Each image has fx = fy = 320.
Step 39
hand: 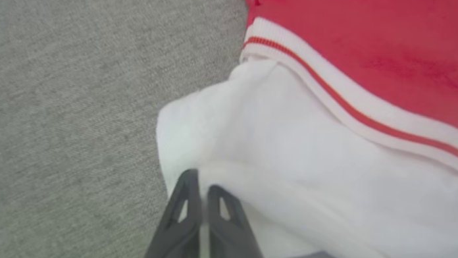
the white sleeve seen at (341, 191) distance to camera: 0.116 meters
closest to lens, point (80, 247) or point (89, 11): point (80, 247)
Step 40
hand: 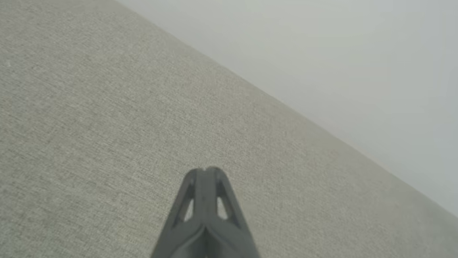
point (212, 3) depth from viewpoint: 0.610 meters
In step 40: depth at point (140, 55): 0.357 meters
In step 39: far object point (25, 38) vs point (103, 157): point (25, 38)
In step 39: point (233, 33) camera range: 0.145 meters
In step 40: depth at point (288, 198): 0.297 meters
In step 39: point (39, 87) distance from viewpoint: 0.139 meters
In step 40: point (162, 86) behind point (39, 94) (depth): 0.095 meters
